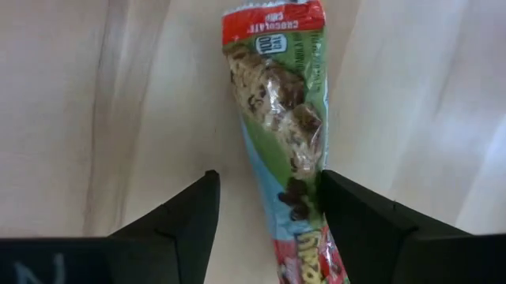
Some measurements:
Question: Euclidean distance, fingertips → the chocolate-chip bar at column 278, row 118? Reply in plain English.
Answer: The distance from the fingertips to the chocolate-chip bar at column 278, row 118 is 3.1 centimetres.

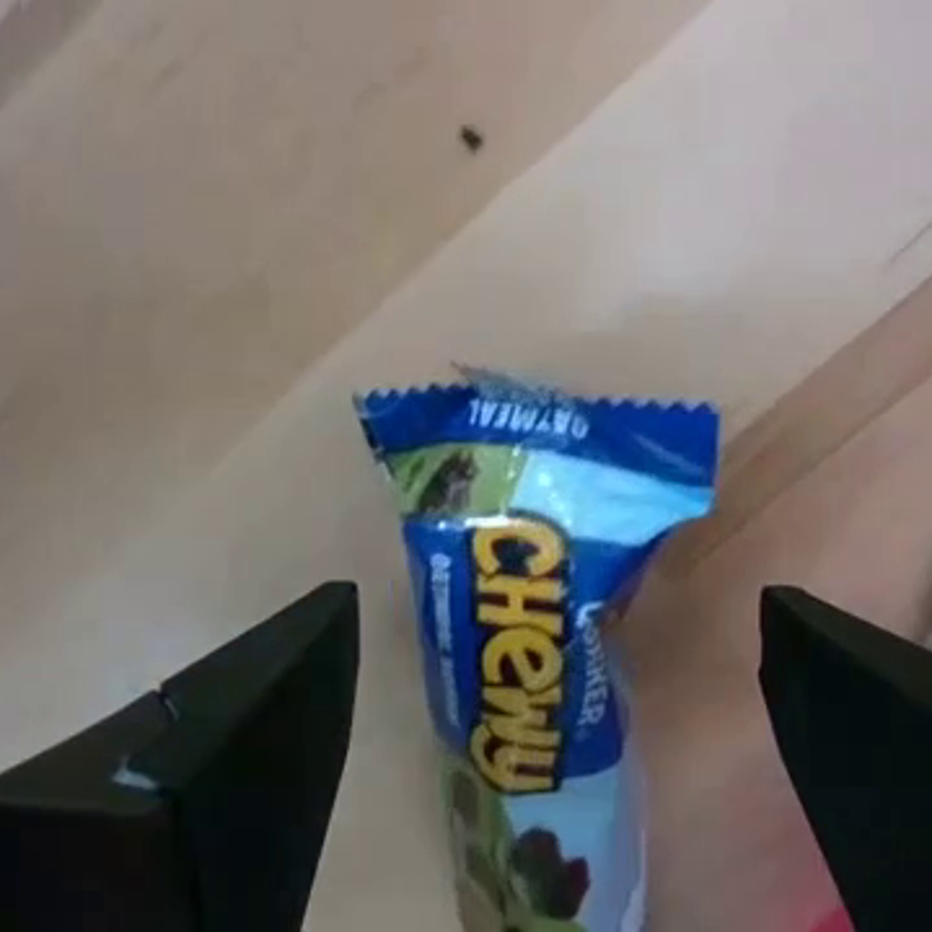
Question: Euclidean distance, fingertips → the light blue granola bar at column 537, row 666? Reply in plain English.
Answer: The distance from the fingertips to the light blue granola bar at column 537, row 666 is 1.8 centimetres.

